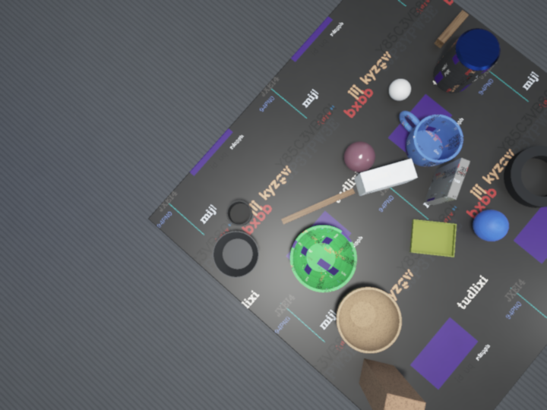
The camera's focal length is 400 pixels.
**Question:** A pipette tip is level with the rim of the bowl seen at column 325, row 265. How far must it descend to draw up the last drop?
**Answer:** 5.2 cm

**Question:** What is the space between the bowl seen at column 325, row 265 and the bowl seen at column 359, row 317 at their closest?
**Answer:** 1.7 cm

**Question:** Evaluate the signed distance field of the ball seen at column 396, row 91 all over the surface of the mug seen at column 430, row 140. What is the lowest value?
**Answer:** 3.3 cm

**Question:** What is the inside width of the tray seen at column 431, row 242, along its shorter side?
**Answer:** 5.8 cm

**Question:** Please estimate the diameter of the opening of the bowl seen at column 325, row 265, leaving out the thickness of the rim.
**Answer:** 10.7 cm

